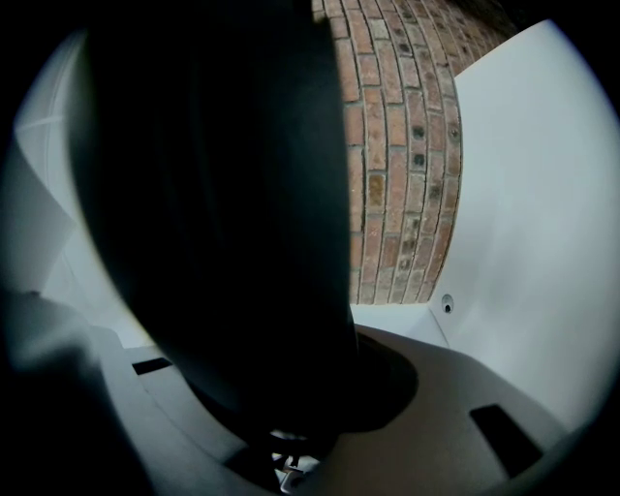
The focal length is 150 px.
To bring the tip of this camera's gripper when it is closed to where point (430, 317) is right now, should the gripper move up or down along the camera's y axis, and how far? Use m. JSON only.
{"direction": "down", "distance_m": 0.240}

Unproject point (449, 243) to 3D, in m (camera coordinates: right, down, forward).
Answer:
(0.514, -0.020, 0.432)

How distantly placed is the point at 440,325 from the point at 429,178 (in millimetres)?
550

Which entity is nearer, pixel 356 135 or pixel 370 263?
pixel 356 135

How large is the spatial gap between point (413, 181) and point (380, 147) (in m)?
0.146

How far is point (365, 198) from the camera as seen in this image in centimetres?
44.3

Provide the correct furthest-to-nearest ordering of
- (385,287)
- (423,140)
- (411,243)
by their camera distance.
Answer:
(385,287) → (411,243) → (423,140)

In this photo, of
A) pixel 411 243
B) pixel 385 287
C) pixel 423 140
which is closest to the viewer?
pixel 423 140

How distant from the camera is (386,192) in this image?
42.1 cm

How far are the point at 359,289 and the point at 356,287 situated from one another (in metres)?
0.020

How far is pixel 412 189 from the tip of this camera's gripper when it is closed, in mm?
498

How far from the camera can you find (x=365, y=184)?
1.397ft

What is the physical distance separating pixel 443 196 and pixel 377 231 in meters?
0.259

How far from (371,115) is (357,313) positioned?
729mm

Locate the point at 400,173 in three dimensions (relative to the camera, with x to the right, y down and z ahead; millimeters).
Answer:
(273, -231, 387)

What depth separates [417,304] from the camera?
0.571 meters

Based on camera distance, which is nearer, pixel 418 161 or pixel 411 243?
pixel 418 161

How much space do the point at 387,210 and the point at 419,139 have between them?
24.9 centimetres

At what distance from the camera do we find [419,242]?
0.460 metres

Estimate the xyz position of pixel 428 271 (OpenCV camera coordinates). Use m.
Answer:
(0.464, 0.090, 0.496)

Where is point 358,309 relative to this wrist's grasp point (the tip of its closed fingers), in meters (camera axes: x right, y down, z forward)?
(0.218, 0.217, 0.512)

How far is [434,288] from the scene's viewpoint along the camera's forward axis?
519mm

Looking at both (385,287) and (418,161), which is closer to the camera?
(418,161)

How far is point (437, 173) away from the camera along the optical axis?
0.356 metres

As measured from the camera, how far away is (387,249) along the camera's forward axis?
0.496m

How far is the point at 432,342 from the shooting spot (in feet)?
1.344
